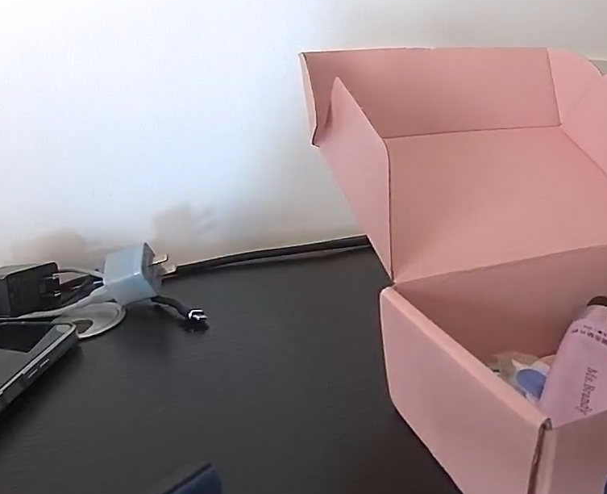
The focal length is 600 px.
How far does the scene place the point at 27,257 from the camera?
0.49 metres

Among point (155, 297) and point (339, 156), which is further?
point (155, 297)

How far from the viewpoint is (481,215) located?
29.2cm

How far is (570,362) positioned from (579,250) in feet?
0.25

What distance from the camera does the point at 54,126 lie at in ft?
1.54

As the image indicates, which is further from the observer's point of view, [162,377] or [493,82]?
[493,82]

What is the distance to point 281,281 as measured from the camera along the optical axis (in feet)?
1.46

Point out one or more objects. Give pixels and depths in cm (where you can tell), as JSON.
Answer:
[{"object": "open pink cardboard box", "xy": [604, 399]}, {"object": "dark desk", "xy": [330, 366], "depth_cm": 31.1}]

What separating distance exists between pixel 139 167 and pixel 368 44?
8.74 inches

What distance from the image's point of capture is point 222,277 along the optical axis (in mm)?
465

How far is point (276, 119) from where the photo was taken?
0.51m

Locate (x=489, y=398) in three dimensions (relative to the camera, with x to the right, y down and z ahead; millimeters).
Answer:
(56, 45, 171)

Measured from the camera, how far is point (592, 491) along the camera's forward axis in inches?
6.32

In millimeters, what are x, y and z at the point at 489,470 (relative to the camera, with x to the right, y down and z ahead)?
(59, 72, 178)

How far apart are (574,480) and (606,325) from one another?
0.11m

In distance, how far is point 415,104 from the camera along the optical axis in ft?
1.16

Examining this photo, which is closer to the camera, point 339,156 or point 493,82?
point 339,156

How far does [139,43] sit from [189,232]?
0.551 feet
